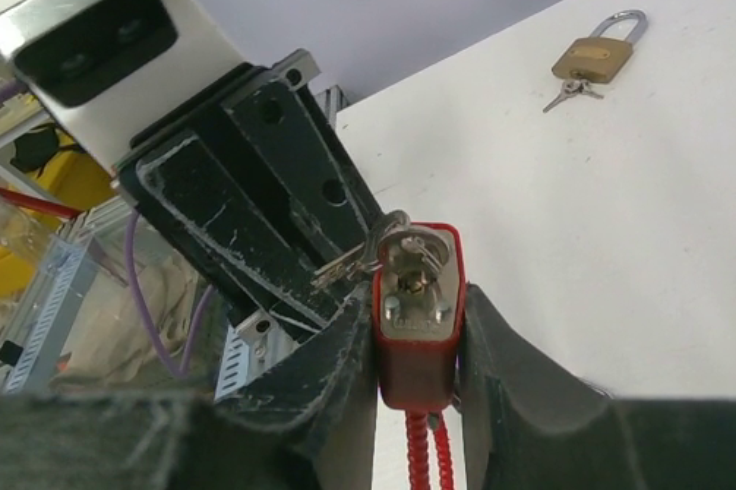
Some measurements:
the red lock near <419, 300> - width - 2 cm
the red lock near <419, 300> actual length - 4 cm
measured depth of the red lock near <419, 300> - 12 cm
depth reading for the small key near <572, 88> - 58 cm
